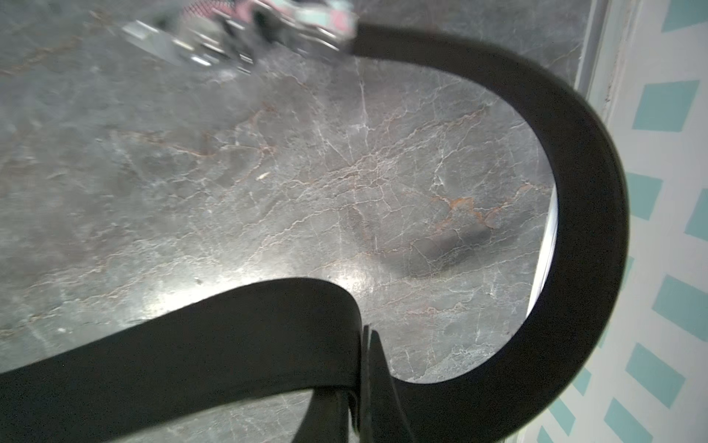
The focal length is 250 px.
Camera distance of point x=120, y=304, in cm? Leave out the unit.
16.9

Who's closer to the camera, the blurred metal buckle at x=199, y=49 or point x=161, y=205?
blurred metal buckle at x=199, y=49

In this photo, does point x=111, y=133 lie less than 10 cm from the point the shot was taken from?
No.

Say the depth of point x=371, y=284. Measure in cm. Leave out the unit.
18.6

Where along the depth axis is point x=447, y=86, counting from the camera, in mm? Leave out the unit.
148

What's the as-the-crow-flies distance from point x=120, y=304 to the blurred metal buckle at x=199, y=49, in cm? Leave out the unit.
16.2

